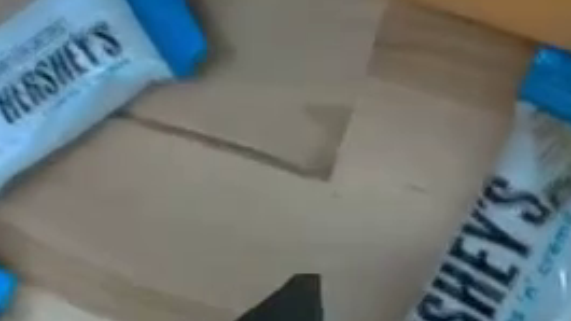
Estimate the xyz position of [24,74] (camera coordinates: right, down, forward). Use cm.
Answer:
(-5.7, -1.9, 16.8)

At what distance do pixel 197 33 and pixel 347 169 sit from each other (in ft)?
0.146

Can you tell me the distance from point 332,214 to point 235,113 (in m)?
0.033

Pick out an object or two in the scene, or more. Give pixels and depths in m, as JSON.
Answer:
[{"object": "blue-and-white candy", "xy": [503, 315], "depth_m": 0.132}]

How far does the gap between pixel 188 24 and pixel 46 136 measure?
0.040 meters

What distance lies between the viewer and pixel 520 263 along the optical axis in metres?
0.133

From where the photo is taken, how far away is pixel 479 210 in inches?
5.46

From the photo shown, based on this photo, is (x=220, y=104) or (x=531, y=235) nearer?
(x=531, y=235)

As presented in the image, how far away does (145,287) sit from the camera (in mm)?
166

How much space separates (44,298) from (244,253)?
0.051 metres

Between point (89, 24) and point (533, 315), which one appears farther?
point (89, 24)

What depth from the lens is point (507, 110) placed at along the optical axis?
144 mm

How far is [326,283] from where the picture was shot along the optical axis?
0.152 meters

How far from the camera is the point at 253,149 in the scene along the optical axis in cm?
16.3

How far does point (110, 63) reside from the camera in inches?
6.38

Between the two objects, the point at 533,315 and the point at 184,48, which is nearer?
the point at 533,315

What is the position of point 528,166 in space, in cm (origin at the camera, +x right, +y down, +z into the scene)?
(5.0, 0.1, 13.7)

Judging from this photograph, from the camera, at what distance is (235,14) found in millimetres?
170
